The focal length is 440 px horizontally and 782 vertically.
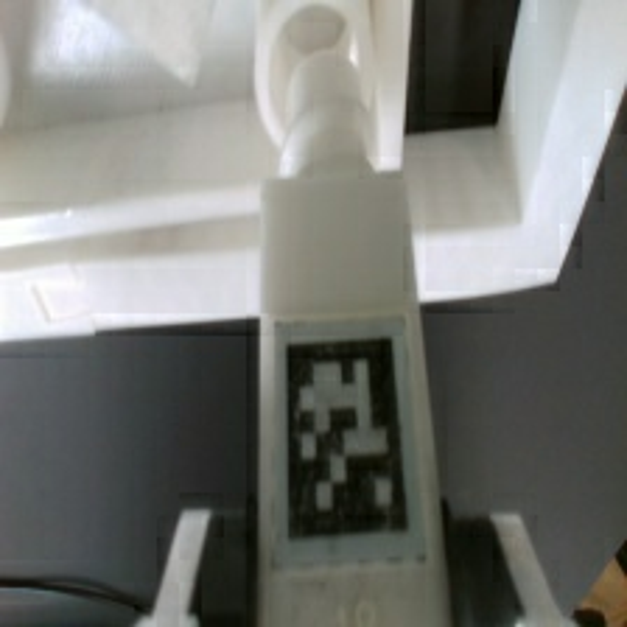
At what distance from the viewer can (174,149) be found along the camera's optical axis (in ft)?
0.47

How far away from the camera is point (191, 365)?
224 mm

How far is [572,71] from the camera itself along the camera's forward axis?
0.13 m

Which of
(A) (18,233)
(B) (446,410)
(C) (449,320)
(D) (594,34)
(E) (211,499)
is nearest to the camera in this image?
(D) (594,34)

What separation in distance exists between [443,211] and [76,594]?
333 mm

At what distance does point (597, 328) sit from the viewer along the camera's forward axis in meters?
0.23

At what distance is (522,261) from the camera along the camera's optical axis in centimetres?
16.0

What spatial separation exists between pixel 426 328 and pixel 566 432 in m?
0.12

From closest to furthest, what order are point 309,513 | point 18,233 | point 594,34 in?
point 309,513, point 594,34, point 18,233

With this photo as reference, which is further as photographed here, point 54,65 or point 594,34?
point 54,65

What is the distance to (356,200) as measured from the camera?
0.09 m

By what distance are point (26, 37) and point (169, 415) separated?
132 millimetres

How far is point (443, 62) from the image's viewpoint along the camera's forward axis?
0.15 meters

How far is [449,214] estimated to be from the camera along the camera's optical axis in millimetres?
150

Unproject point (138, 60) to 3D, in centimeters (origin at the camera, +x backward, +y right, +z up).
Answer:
(-14.5, -5.8, 4.5)

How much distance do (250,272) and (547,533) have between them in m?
0.28

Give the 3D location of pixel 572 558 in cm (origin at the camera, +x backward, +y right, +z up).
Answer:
(-36.0, 20.7, -11.4)

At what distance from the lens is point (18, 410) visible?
0.23m

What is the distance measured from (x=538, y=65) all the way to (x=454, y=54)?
2.7cm

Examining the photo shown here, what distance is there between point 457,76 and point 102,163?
0.398 ft

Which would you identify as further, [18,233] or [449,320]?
[449,320]

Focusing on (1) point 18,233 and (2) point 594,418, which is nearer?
(1) point 18,233

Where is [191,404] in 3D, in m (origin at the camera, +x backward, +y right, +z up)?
(-0.239, -0.068, -0.029)
